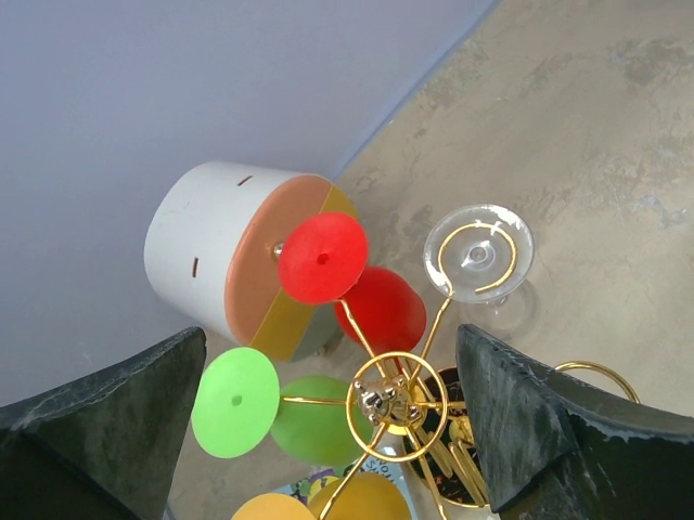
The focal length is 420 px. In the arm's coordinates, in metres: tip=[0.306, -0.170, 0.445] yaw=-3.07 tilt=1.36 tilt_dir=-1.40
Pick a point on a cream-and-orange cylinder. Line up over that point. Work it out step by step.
Cream-and-orange cylinder: at (218, 226)
Where the gripper would land: (431, 403)
Offset right in the image ≈ -0.222 m
Offset up in the image ≈ 0.206 m
Image right, in the arm's axes = (cos(yaw), sin(yaw)) = (cos(-3.07), sin(-3.07)) = (-0.997, -0.072)
Image up, in the arm's axes = (-sin(yaw), cos(yaw)) = (0.072, -0.997)
Move = offset right × image right + offset up × image up = -0.222 × (-0.997, -0.072) + 0.206 × (0.072, -0.997) = (0.236, -0.189) m
New position = tip + move = (0.306, -0.170) + (0.236, -0.189) = (0.542, -0.359) m
Length of the move = √(0.236² + (-0.189)²) = 0.302 m
Lined up already (within 0.02 m)? 0.302 ≥ 0.02, so no
